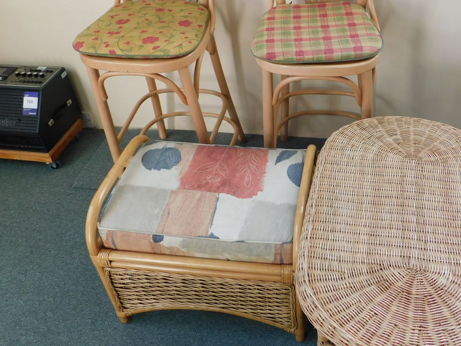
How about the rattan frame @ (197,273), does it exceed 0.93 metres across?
No.
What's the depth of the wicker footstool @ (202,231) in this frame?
The depth is 140.8 centimetres.
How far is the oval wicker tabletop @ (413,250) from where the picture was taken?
127.7 centimetres, roughly.
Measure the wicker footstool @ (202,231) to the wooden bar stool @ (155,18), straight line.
My estimate is 75.2 centimetres.
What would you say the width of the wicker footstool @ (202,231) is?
58.8 centimetres
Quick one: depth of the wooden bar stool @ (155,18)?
Maybe 174.5 centimetres.
